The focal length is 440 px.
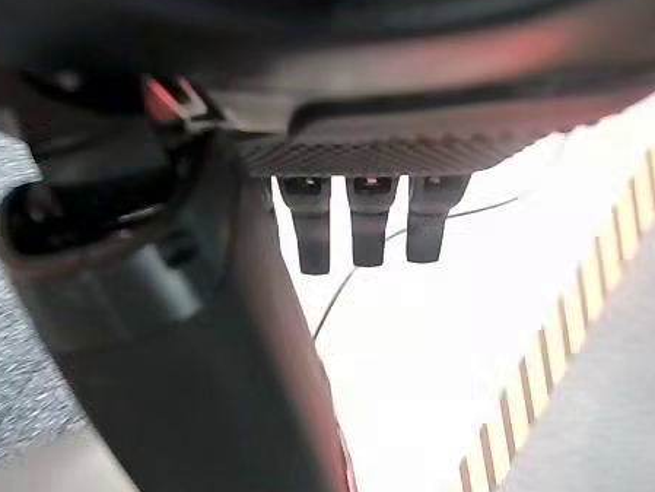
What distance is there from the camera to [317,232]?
149 millimetres

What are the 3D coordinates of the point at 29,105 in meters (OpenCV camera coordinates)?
(-0.034, -0.016, 0.052)

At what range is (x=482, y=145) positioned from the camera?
69 millimetres

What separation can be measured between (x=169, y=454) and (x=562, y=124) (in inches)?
2.79

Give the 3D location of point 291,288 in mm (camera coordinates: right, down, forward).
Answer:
(-6, 7, 70)

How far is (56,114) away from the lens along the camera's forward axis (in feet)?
0.169

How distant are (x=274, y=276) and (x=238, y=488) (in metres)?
0.035

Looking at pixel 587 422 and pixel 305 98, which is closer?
pixel 305 98

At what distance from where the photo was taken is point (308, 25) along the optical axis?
0.046 meters

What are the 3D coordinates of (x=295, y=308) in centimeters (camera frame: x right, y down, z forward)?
(-0.5, 1.0, 7.2)

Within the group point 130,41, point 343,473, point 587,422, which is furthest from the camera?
point 587,422

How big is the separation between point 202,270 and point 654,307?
1.123 m

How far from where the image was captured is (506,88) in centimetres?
5.2

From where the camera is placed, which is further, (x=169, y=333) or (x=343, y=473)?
(x=343, y=473)

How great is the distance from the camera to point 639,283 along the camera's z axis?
914 mm

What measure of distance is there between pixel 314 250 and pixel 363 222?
0.88 inches

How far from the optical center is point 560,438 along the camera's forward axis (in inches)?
32.66

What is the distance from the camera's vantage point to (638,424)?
0.862m

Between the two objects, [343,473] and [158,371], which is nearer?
[158,371]

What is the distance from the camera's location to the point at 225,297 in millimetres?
55

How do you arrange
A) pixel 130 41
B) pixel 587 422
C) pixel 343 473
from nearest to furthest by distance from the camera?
pixel 130 41 < pixel 343 473 < pixel 587 422
